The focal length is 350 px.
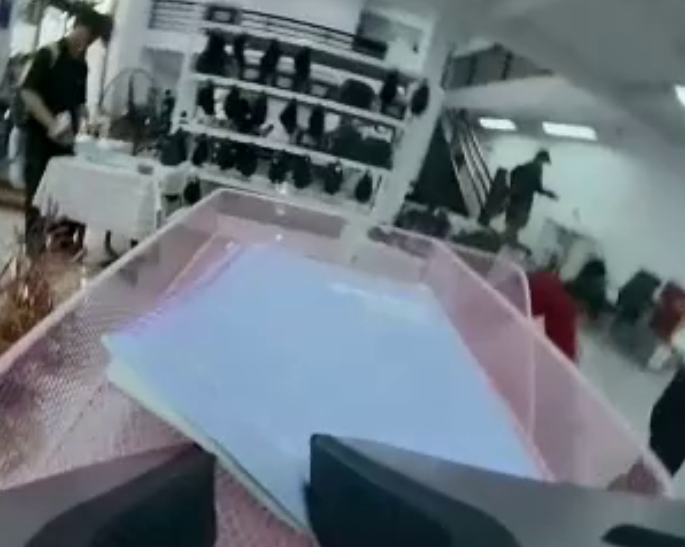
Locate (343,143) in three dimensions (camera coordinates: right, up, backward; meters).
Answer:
(0.033, 1.110, -2.905)

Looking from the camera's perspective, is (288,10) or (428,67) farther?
(288,10)

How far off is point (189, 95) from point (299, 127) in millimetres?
954

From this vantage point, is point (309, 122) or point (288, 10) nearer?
point (309, 122)

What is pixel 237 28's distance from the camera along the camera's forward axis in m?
2.301

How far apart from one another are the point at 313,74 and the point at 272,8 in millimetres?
6458

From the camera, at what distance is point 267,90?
2557mm

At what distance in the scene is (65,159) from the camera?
1.525 metres

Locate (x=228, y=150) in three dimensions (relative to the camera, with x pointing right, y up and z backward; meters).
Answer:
(-0.907, 1.029, -2.664)

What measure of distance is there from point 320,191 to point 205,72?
1.373 m

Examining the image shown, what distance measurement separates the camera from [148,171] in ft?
5.680

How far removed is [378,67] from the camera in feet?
8.998

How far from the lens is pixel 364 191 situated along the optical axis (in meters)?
2.933

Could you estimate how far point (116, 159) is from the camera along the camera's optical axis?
177.4cm

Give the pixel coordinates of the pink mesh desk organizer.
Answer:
(24, 405)

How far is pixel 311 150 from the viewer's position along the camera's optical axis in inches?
110.50

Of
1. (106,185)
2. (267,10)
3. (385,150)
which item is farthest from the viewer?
(267,10)

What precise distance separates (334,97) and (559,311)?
2.290 m

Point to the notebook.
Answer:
(311, 357)
